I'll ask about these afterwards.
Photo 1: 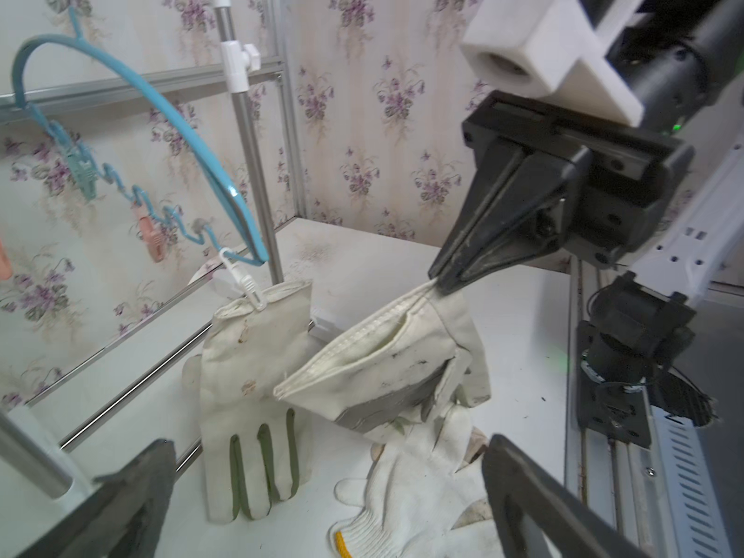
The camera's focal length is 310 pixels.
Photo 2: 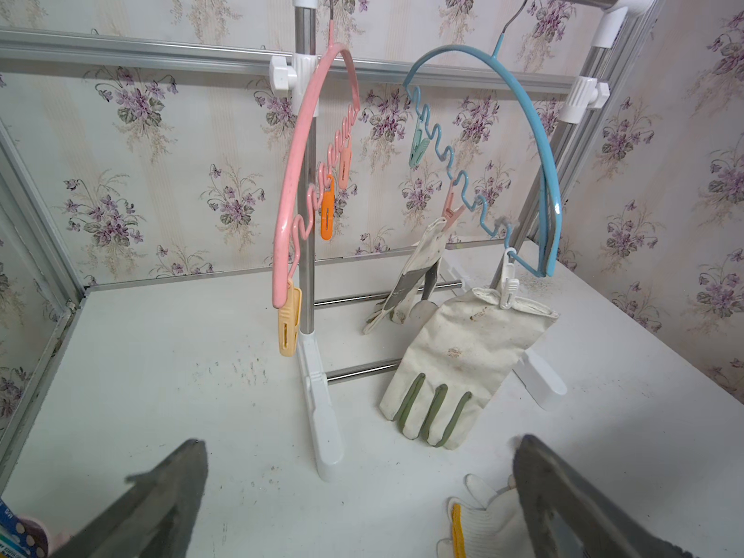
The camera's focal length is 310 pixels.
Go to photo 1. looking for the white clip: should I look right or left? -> Left.
